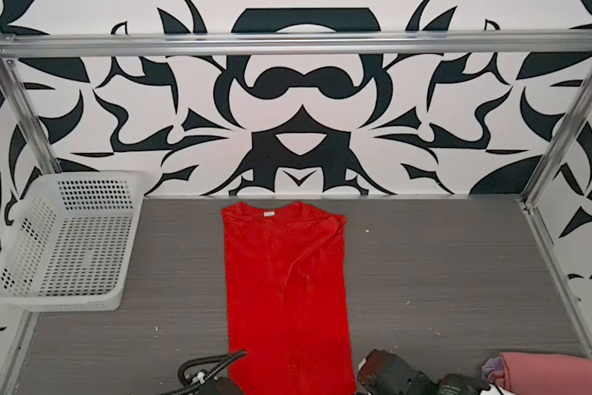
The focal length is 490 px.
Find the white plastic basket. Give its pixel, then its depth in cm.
(69, 242), 114.3 cm
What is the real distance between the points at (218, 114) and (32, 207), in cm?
46.9
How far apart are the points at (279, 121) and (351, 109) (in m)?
0.164
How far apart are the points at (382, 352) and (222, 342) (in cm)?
40.6
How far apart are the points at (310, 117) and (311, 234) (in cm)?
26.9
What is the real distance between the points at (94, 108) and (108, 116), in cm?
3.4
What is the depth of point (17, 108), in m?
1.043
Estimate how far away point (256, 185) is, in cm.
127.0
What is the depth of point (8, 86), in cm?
101.9
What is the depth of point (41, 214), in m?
1.130
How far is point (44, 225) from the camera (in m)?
1.136
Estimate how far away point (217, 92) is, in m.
1.070
